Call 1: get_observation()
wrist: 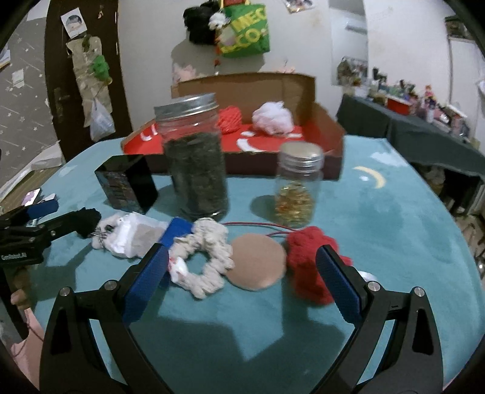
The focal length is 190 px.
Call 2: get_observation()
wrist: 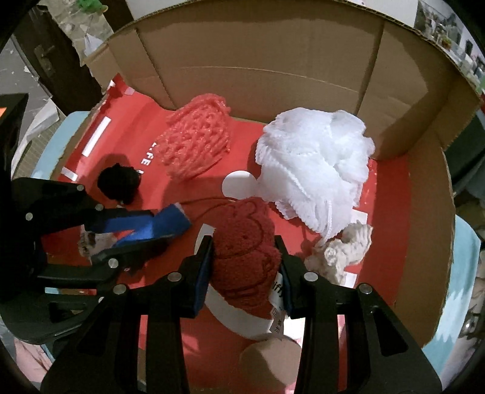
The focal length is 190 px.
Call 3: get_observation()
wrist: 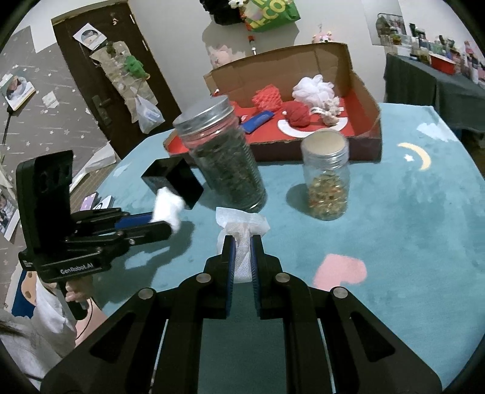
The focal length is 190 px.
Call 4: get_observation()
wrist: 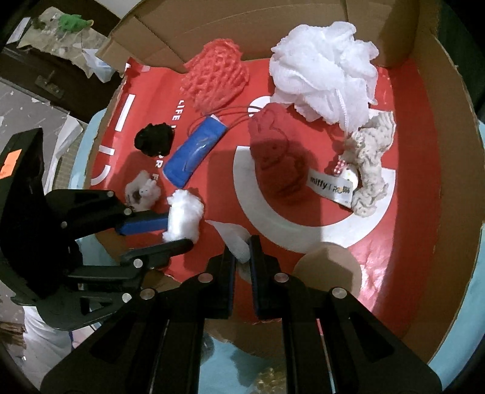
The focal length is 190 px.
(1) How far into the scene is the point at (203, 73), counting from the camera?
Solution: 14.3 centimeters or so.
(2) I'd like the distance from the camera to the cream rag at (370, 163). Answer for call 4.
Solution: I'd estimate 8.7 centimeters.
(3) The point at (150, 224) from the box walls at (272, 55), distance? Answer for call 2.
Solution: Roughly 16.4 centimeters in a straight line.
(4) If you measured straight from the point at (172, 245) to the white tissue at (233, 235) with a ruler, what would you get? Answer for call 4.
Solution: It's about 5.1 centimeters.
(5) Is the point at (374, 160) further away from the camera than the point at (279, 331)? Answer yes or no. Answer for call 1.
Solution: Yes.
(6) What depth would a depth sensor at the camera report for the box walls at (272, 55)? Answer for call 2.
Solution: Looks like 11.1 centimeters.
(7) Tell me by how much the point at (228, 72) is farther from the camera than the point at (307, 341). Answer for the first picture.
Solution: 103.6 centimeters behind.
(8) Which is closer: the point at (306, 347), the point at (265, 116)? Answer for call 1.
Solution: The point at (306, 347) is nearer.
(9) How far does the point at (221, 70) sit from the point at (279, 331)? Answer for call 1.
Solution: Estimated: 142.4 centimeters.
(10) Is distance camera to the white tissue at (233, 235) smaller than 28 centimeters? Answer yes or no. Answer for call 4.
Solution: Yes.
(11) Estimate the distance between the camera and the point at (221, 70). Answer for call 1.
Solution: Looks like 112.8 centimeters.
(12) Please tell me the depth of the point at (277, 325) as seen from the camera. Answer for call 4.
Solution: 11.0 centimeters or so.
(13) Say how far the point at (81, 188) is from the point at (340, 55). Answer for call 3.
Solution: Around 135.6 centimeters, point to point.
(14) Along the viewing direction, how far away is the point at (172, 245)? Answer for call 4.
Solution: Its depth is about 13.3 centimeters.
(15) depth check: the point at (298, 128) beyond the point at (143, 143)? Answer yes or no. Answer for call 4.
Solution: No.
